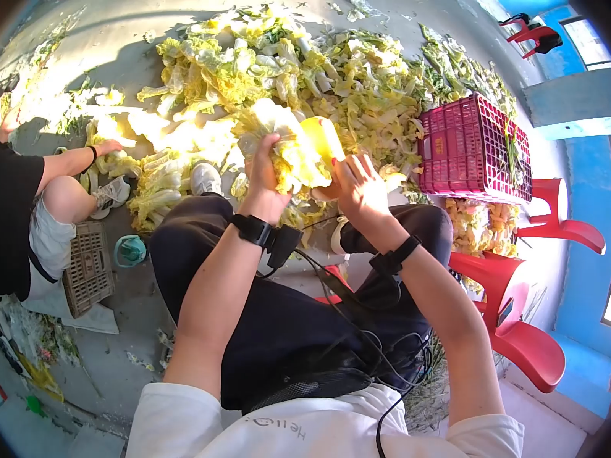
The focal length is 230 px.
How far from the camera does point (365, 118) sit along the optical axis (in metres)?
0.93

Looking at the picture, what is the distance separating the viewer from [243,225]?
331 mm

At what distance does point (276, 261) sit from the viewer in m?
0.36

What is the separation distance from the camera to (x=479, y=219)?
1027 millimetres

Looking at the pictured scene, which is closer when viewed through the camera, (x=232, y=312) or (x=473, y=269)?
(x=232, y=312)

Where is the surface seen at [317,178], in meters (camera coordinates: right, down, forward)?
(0.018, -0.075, 0.341)

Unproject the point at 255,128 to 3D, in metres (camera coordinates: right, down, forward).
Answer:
(-0.090, -0.184, 0.395)

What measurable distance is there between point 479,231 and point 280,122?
124.1cm

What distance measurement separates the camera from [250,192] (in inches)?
13.73

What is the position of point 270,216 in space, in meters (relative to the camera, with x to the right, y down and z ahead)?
(-0.053, -0.019, 0.355)

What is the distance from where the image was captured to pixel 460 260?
3.077ft

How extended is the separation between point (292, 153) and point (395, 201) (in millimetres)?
814

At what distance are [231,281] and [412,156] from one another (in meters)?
0.97

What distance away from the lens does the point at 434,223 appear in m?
0.43

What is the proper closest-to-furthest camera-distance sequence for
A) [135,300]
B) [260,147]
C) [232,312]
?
[232,312], [260,147], [135,300]

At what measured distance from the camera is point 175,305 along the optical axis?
1.109ft

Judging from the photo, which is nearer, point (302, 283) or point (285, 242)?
point (285, 242)

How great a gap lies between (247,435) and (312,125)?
532 mm

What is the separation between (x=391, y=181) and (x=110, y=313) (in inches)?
59.23

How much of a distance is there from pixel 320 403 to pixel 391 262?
26.4 centimetres

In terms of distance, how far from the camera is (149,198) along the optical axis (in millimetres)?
755

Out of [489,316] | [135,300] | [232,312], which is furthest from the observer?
[135,300]

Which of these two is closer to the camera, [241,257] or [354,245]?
[241,257]
